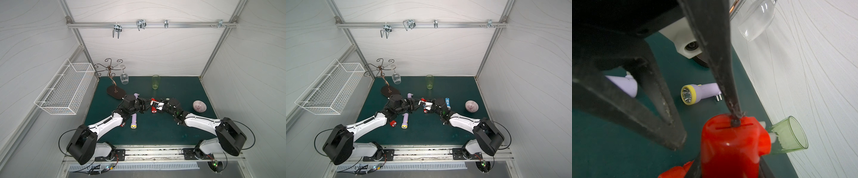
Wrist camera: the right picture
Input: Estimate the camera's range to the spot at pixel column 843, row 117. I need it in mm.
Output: 347
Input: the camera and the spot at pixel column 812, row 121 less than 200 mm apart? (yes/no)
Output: No.
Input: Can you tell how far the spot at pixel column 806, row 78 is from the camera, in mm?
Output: 428
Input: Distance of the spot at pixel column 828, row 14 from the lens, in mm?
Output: 372
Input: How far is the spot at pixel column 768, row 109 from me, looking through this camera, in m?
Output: 0.542
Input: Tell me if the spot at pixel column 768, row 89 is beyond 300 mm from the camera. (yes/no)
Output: Yes.
